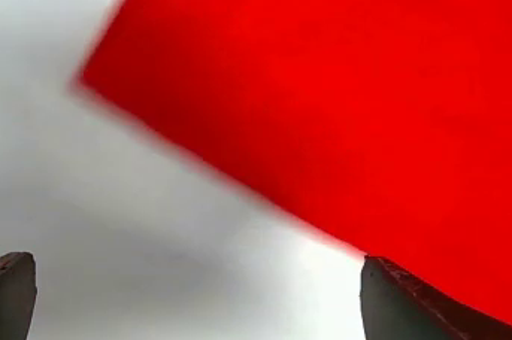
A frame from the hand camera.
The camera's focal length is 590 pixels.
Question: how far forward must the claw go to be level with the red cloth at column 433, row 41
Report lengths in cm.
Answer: 6.9cm

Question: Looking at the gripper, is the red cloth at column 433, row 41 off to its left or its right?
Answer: right

